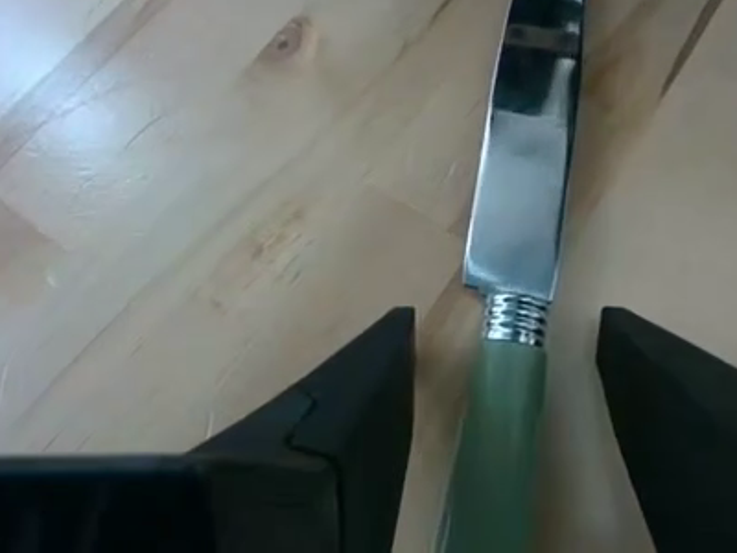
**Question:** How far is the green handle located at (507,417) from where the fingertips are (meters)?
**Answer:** 0.016 m away.

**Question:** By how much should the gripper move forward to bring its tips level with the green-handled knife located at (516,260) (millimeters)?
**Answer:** Approximately 6 mm.

